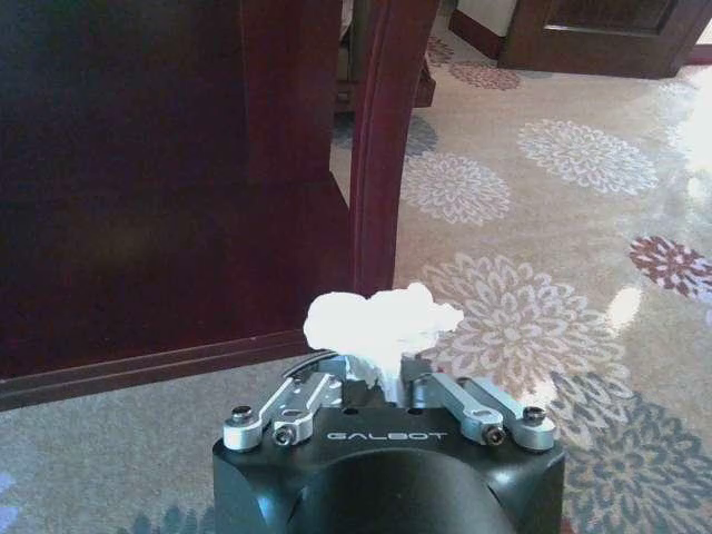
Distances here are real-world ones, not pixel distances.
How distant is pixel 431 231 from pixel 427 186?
7.30 inches

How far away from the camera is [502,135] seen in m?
1.417

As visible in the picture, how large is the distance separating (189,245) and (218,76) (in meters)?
0.331

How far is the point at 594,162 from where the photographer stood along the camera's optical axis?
1.340 m

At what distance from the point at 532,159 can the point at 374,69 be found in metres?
0.955

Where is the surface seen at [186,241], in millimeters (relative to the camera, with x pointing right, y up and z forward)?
(-332, 55, 874)

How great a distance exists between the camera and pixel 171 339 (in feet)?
2.390

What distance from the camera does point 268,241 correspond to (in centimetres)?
89.5

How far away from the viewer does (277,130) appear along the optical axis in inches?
36.93

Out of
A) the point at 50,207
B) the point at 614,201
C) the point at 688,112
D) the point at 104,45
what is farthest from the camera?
the point at 688,112

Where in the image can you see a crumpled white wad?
[381,320]

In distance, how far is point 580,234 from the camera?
1.097 m

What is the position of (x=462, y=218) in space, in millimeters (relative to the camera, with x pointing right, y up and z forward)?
(279, 128, 1101)

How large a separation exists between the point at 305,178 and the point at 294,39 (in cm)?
31.1

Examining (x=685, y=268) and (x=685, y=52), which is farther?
(x=685, y=52)

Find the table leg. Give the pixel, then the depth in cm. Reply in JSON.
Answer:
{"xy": [384, 134], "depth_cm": 59.6}

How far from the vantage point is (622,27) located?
1792 millimetres

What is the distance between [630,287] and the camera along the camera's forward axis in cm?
98.5

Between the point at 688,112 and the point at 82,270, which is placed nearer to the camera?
the point at 82,270
